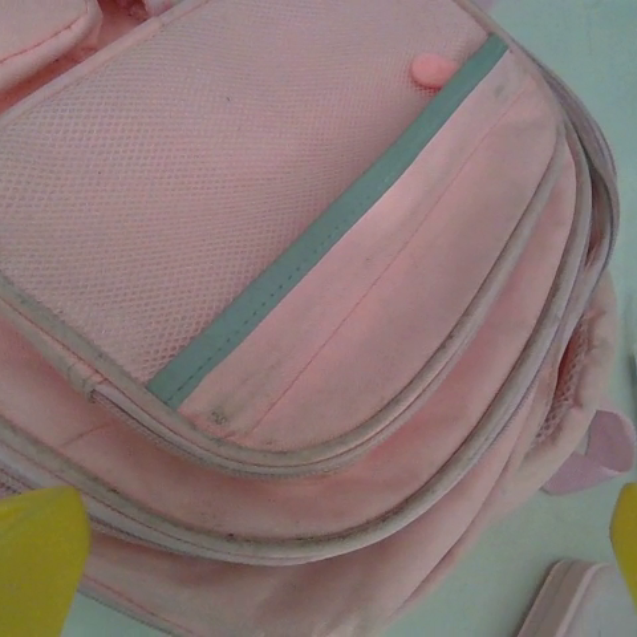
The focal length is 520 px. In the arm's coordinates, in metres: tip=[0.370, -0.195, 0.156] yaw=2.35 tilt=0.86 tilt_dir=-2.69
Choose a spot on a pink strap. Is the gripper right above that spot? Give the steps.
Pink strap: pixel (612, 441)
Where the gripper would land: (235, 512)
Gap right in the image: about 0.198 m
Gap up in the image: about 0.032 m
Image right, in the arm's axes = (cos(yaw), sin(yaw)) = (cos(2.35), sin(2.35)) = (-0.703, 0.711)
Image up, in the arm's axes = (-sin(yaw), cos(yaw)) = (-0.711, -0.703)
Move = gap right * image right + gap up * image up = 0.198 * (-0.703, 0.711) + 0.032 * (-0.711, -0.703) = (-0.162, 0.118) m
Goal = tip + move = (0.370, -0.195) + (-0.162, 0.118) = (0.208, -0.077) m
Distance to move = sqrt((-0.162)^2 + 0.118^2) = 0.200 m
Lined up (within 0.02 m)? 0.200 >= 0.02, so no
